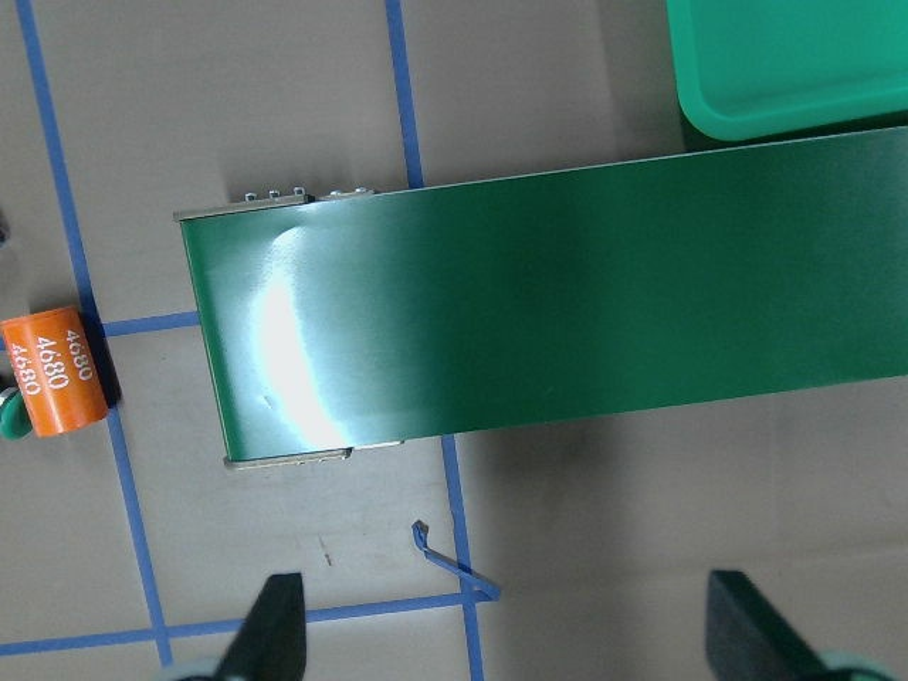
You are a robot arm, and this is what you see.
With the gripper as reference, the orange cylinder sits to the left.
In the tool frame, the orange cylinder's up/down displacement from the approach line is 2.4 cm up.
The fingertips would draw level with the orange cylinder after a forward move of 26.8 cm.
